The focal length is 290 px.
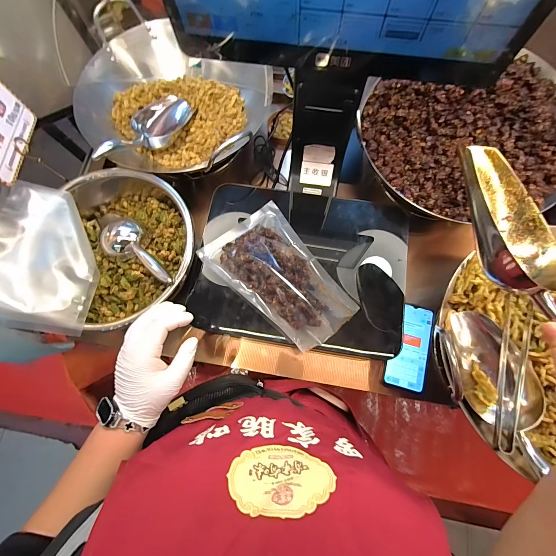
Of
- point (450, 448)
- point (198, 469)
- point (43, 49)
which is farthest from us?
point (450, 448)

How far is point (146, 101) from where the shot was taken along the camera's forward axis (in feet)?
1.967

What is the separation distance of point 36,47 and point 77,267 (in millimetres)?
506

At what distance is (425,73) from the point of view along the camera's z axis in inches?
20.08

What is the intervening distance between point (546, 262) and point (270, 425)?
0.333m

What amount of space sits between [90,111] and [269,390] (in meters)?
0.598

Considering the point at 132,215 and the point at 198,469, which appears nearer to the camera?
the point at 198,469

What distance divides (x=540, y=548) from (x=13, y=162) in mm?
730

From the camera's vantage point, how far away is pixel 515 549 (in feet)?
0.872

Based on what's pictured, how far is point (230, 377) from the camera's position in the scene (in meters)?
0.456

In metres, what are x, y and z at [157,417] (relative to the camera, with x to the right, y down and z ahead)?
(-0.145, 0.168, 0.344)

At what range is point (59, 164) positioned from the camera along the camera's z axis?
0.913 m

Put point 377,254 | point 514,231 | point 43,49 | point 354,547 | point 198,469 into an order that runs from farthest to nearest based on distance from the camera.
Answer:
point 377,254 > point 43,49 > point 514,231 > point 198,469 > point 354,547

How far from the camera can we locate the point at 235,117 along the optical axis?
59.5cm

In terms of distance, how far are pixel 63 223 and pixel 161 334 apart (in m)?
0.298

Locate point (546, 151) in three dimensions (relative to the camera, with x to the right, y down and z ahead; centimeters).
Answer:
(44.2, -20.8, 47.3)

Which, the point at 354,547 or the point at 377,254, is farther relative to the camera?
the point at 377,254

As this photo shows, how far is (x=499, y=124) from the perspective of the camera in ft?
1.619

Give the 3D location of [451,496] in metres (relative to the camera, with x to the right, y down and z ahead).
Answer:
(0.605, 0.763, 1.001)

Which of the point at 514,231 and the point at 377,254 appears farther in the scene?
the point at 377,254

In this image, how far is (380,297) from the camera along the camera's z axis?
0.483 meters

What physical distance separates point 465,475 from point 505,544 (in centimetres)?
93.4

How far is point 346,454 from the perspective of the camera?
0.281m
